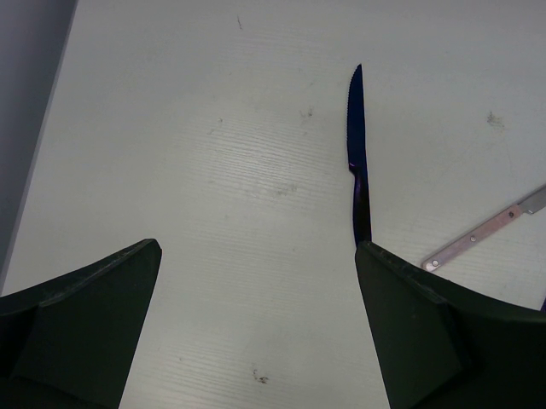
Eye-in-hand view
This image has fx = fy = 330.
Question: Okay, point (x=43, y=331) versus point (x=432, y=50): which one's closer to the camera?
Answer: point (x=43, y=331)

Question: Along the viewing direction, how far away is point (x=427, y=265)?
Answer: 12.9in

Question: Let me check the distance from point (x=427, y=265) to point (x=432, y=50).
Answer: 9.0in

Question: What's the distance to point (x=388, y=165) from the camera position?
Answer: 13.5in

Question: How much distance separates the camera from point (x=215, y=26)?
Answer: 14.6in

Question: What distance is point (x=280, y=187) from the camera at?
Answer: 13.6in

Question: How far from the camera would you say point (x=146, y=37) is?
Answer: 14.7in

